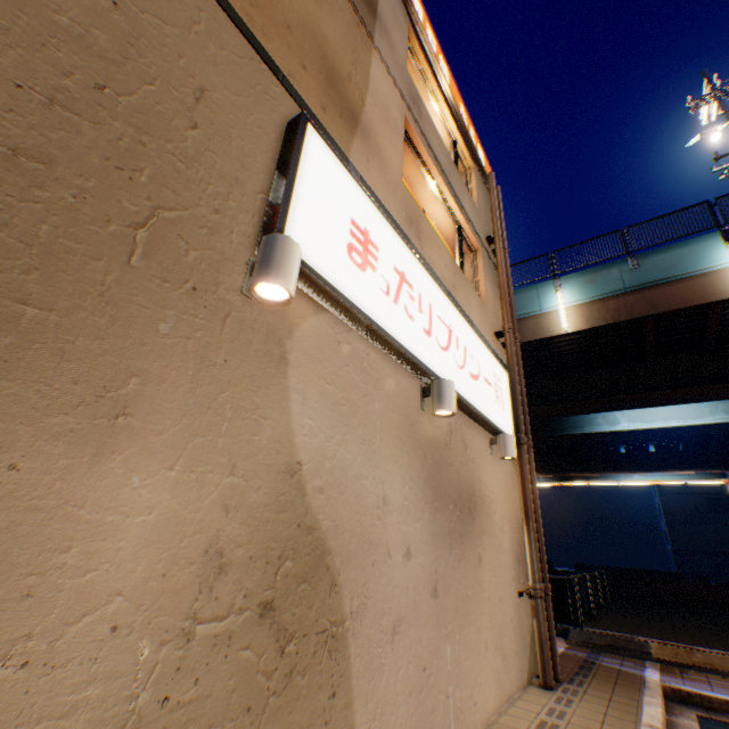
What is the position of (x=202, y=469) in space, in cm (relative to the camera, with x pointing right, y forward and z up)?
(-92, 207, -60)

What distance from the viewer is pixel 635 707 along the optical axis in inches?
201

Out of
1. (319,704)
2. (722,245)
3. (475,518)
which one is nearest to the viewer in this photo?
(319,704)

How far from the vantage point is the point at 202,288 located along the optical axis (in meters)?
2.29

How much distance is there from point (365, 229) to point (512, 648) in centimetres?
632

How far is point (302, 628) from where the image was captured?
2.42 metres

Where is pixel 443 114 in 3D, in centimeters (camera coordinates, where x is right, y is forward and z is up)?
(194, 893, 613)

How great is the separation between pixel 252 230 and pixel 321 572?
258 centimetres

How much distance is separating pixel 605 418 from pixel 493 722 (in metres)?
19.0

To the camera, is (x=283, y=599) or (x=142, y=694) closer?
(x=142, y=694)

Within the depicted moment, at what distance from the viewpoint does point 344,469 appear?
3.09 meters

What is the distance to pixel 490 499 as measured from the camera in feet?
19.6

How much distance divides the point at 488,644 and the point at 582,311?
12348mm

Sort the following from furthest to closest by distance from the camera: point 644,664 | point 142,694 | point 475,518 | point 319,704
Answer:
point 644,664 > point 475,518 > point 319,704 > point 142,694

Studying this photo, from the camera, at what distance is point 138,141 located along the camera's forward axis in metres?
2.13

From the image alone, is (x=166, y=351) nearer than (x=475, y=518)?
Yes

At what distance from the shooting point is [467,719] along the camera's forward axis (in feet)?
13.1

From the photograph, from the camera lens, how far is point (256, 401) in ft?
8.13

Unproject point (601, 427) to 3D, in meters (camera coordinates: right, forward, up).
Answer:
(12.67, 19.45, -3.37)

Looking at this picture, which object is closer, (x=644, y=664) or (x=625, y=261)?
(x=644, y=664)

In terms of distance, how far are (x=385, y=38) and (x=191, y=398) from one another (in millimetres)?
7083

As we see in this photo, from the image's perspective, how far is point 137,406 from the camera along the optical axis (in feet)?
6.08

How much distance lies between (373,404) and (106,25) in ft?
10.6
